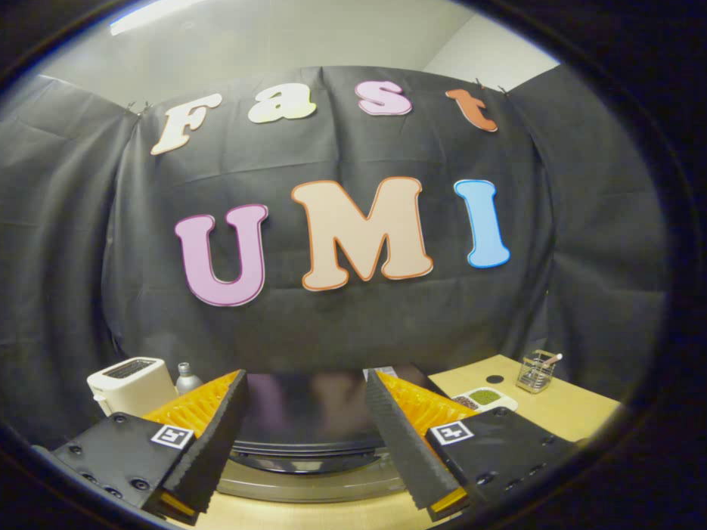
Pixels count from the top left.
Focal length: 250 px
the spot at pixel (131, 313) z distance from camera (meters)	0.555
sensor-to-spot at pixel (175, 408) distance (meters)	0.071
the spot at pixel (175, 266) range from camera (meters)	0.599
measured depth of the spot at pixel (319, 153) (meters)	0.647
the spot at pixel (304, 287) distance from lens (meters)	0.634
